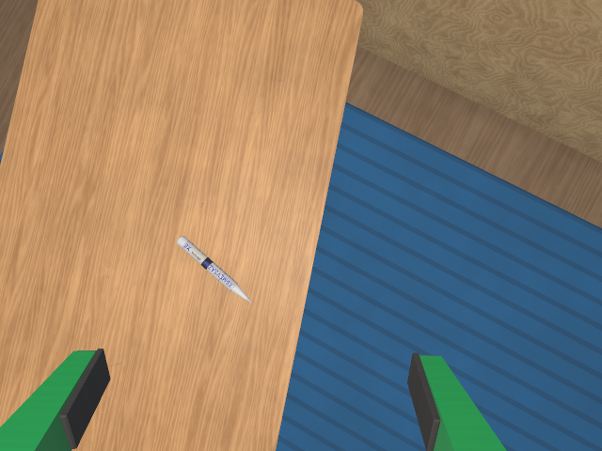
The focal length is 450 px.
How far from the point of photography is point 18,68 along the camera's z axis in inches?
44.27

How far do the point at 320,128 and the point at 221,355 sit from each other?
0.224 meters

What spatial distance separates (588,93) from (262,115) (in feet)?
2.144

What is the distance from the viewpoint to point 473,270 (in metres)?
0.390

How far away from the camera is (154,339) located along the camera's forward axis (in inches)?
16.16

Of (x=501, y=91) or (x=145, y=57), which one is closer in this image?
(x=145, y=57)

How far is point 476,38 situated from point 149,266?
689 millimetres

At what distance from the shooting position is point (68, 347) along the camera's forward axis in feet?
1.370

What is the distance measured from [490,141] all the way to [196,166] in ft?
2.627

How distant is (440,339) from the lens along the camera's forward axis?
1.275 feet

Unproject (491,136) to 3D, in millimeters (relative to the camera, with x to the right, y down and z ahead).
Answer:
(428, -200, 1008)

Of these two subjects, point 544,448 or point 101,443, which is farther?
point 101,443

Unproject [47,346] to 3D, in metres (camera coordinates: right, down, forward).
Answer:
(-0.237, 0.113, 0.420)

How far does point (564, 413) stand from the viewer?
1.234 feet

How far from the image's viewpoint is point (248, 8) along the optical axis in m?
0.420

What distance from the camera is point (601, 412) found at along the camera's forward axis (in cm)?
37.3
